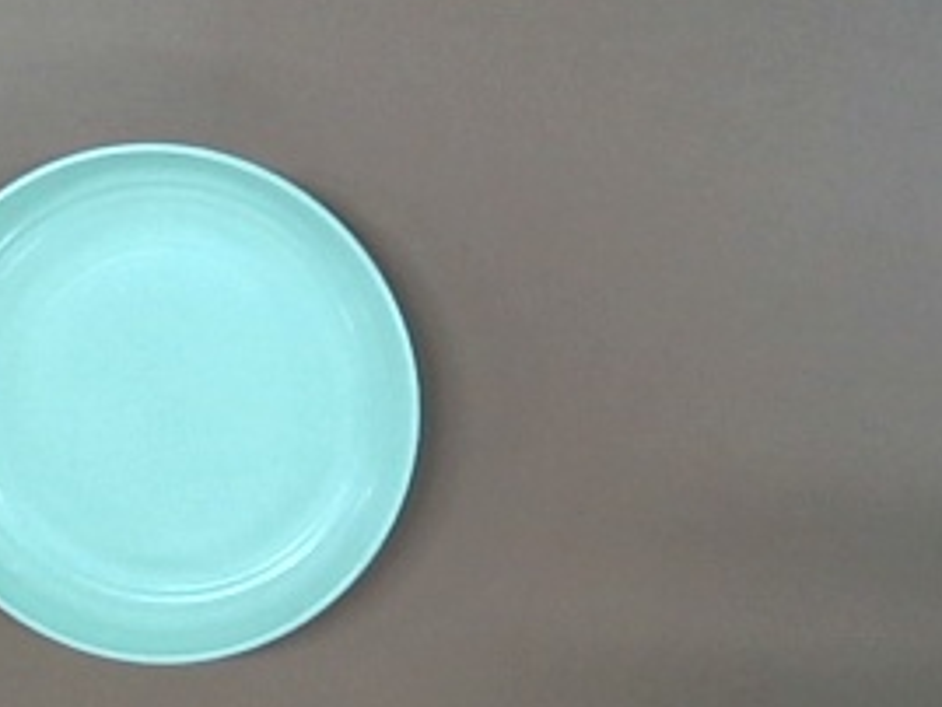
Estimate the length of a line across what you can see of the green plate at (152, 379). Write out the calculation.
Actual size ≈ 20.1 cm
Opposite edges: (40, 169), (275, 638)
Apparent size = √((275 - 40)² + (638 - 169)²) = 525 px
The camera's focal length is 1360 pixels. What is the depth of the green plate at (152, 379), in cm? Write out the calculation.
Depth = focal length × actual size / apparent size = 1360 × 20.1 / 525 = 52.1 cm
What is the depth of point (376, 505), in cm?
51.7
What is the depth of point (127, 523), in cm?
53.8
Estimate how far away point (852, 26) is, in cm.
49.9
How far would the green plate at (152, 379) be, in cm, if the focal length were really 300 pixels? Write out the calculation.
Depth = focal length × actual size / apparent size = 300 × 20.1 / 525 = 11.5 cm
